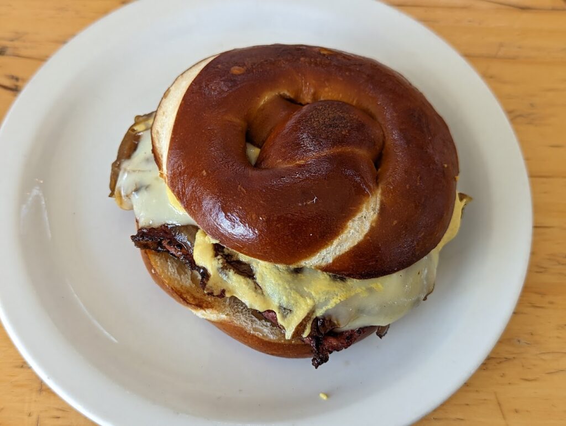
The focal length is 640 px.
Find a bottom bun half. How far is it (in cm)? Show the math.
Pixel: (220, 309)
Edges: (141, 250), (307, 357)
Span in the image = √((307 − 141)² + (357 − 250)²) = 197 px
Actual span ≈ 7.9 cm
Distance = focal length × actual span ÷ span in the image = 640 × 7.9 ÷ 197 = 25.7 cm
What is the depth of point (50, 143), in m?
0.298
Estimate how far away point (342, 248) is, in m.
0.221
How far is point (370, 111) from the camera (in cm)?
23.9
